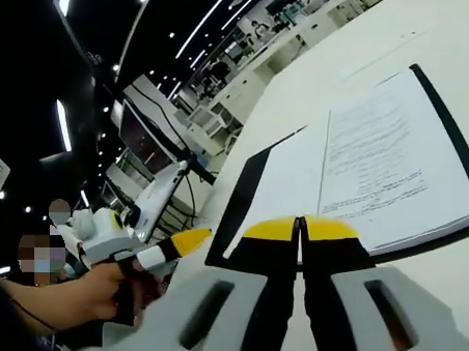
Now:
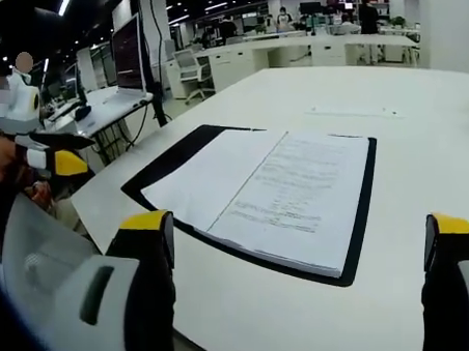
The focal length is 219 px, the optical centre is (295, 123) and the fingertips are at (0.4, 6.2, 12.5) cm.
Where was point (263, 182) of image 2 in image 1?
[337, 172]
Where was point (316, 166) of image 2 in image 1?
[380, 122]
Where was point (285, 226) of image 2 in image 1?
[391, 201]
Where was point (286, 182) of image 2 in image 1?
[362, 157]
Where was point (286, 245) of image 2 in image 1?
[406, 221]
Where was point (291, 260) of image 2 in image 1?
[422, 234]
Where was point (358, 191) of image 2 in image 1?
[437, 118]
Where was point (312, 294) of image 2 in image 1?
[468, 253]
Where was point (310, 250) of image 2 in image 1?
[435, 210]
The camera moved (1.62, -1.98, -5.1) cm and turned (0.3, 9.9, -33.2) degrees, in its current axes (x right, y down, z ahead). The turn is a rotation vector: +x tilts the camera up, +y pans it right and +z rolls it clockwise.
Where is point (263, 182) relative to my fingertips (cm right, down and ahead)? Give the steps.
In image 1: (337, 172)
Lens distortion: small
With the camera's turn undone = (337, 172) rotated by (-0.3, -9.9, 33.2) degrees = (267, 177)
Shift in y = 177 - 182 = -5 px, too small to triangulate
Depth by eye ≈ 34.7 cm
Right of the camera ≈ -5.3 cm
Down from the camera ≈ 9.8 cm
Offset = (right, down, depth) - fingertips = (-5.3, 9.8, 34.7) - (0.4, 6.2, 12.5) = (-5.7, 3.6, 22.2) cm
If I closed now, would that point be between the fingertips? no
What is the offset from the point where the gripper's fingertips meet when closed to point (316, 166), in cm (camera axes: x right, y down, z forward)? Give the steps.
In image 1: (380, 122)
Lens distortion: too large to triangulate
Depth by eye ≈ 37.0 cm
Right of the camera ≈ 3.7 cm
Down from the camera ≈ 7.4 cm
Offset = (right, down, depth) - fingertips = (3.7, 7.4, 37.0) - (0.4, 6.2, 12.5) = (3.3, 1.2, 24.5) cm
If I closed now, would that point be between the fingertips? no
